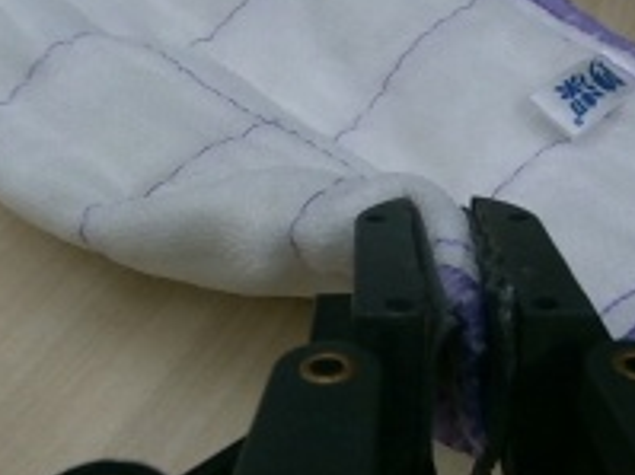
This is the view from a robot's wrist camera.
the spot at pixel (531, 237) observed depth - 93 millimetres
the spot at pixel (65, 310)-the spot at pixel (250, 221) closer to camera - the spot at pixel (250, 221)
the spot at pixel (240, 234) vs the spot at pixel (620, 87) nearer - the spot at pixel (240, 234)
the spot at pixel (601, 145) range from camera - 161 millimetres
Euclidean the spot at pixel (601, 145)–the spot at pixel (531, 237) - 82 millimetres
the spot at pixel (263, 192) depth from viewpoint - 115 millimetres
